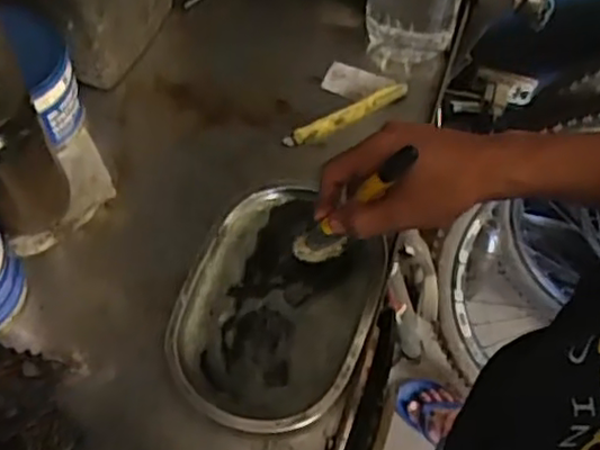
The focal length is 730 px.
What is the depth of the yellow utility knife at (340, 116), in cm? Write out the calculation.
Opposite edges: (284, 145), (407, 85)
Actual size parallel to the image plane ~ 13.3 cm
Apparent size = sqrt((407 - 284)**2 + (145 - 85)**2) = 137 px
Distance = focal length * actual size / apparent size = 730 * 13.3 / 137 = 70.9 cm
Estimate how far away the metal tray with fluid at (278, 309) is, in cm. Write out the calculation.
Opposite edges: (314, 192), (189, 401)
Actual size parallel to the image plane ~ 20.6 cm
Apparent size = sqrt((314 - 189)**2 + (401 - 192)**2) = 244 px
Distance = focal length * actual size / apparent size = 730 * 20.6 / 244 = 61.6 cm
